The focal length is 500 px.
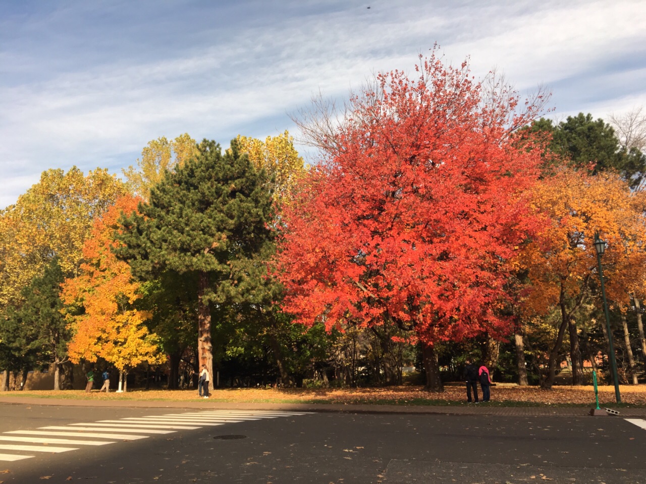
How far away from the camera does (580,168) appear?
1309 inches

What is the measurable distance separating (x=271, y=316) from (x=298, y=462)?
1043 inches

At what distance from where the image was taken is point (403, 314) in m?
19.2

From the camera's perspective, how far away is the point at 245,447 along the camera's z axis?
990cm

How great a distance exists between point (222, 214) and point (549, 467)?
2228 centimetres

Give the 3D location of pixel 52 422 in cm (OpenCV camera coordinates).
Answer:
(-820, 547, 1525)

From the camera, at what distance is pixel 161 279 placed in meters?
32.7

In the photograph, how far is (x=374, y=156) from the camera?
21.9m

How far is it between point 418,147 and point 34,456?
18164mm

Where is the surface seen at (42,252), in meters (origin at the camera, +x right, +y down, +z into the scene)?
(-26.30, 1.02, 47.16)

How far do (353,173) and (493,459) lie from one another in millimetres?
15250

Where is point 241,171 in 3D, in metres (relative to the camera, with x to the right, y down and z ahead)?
(-4.72, -4.11, 29.31)

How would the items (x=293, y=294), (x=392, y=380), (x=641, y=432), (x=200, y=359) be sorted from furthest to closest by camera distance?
(x=392, y=380)
(x=200, y=359)
(x=293, y=294)
(x=641, y=432)

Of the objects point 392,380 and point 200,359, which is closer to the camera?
point 200,359

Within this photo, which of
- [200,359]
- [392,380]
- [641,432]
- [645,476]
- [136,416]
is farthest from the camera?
[392,380]

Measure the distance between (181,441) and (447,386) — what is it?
75.0ft

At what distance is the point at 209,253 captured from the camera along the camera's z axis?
27.1 metres

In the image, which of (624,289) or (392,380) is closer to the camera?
(624,289)

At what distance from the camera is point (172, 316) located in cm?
3409

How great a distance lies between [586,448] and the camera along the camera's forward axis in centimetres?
932

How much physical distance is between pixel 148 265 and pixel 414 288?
50.9 ft

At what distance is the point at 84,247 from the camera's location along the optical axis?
123ft
